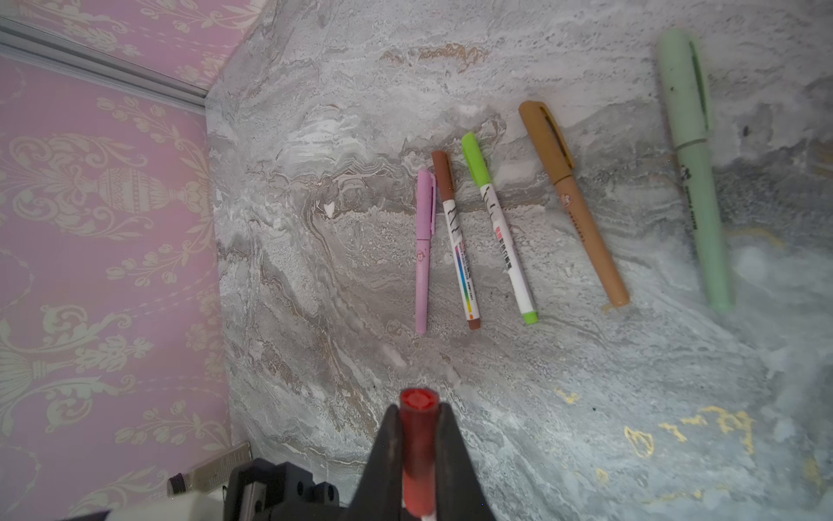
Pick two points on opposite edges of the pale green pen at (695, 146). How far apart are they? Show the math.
Physical size ≈ 13.9 cm
Edge pixels: (675, 28), (723, 311)
Size in pixels = √((723 − 675)² + (311 − 28)²) = 287 px
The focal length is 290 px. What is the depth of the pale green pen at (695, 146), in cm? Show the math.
Distance = focal length × physical size ÷ size in pixels = 290 × 13.9 ÷ 287 = 14.0 cm
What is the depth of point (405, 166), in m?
0.282
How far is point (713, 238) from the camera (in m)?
0.146
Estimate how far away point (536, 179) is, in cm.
20.8
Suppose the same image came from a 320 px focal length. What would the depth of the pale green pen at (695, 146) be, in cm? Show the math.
Distance = focal length × physical size ÷ size in pixels = 320 × 13.9 ÷ 287 = 15.5 cm
